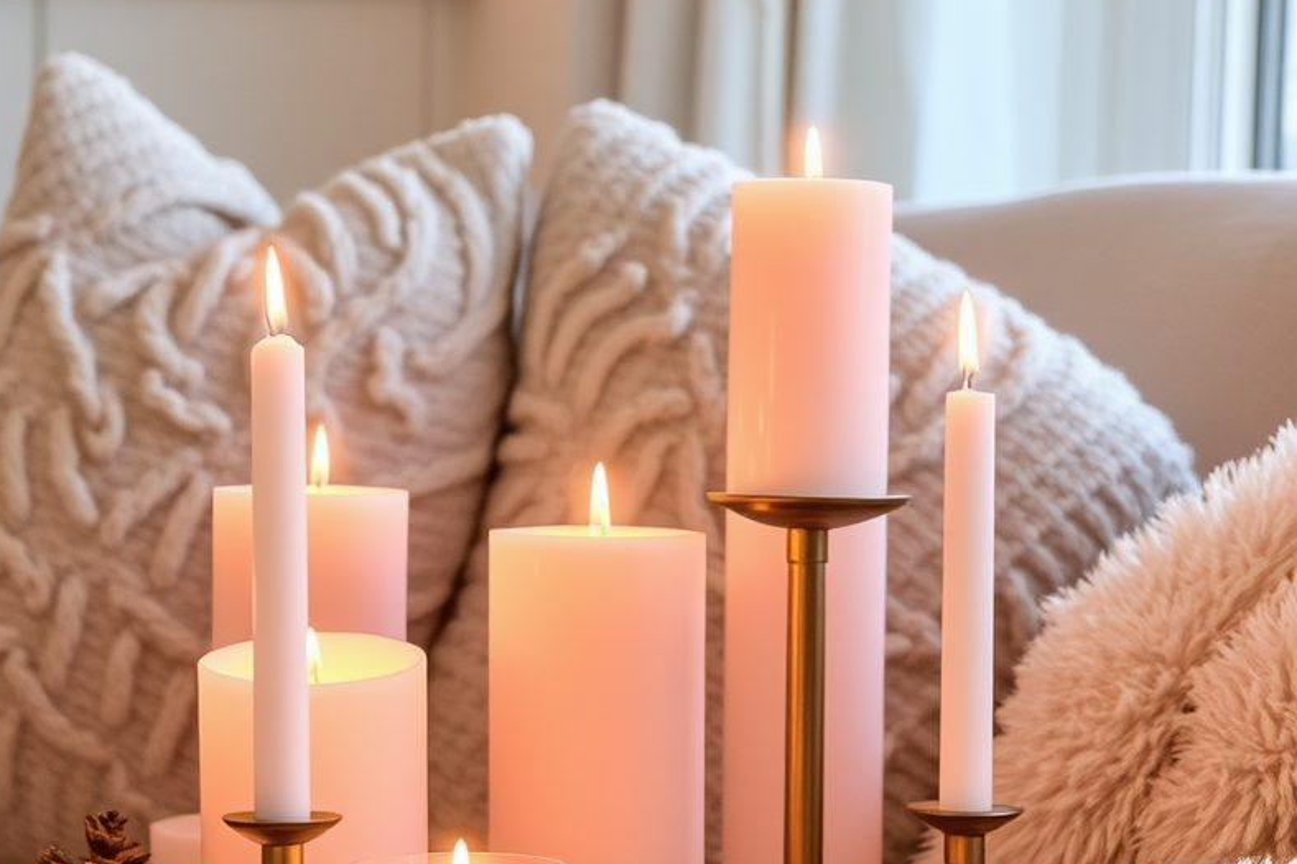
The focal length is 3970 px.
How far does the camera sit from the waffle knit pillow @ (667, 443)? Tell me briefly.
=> That's 198 centimeters.
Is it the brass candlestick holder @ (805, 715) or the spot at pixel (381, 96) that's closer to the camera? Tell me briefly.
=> The brass candlestick holder @ (805, 715) is nearer the lens.
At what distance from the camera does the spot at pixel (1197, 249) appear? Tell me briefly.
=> 206 centimeters from the camera.
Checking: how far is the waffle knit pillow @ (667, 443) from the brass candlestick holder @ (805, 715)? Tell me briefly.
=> About 53 centimeters, straight-line.
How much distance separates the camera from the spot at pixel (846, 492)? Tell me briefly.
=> It's 145 centimeters away.
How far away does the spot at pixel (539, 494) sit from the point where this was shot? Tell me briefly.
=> Close to 206 centimeters.
